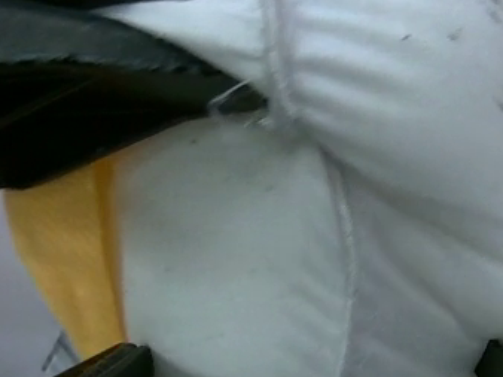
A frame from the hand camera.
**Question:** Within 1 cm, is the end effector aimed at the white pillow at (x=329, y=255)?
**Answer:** no

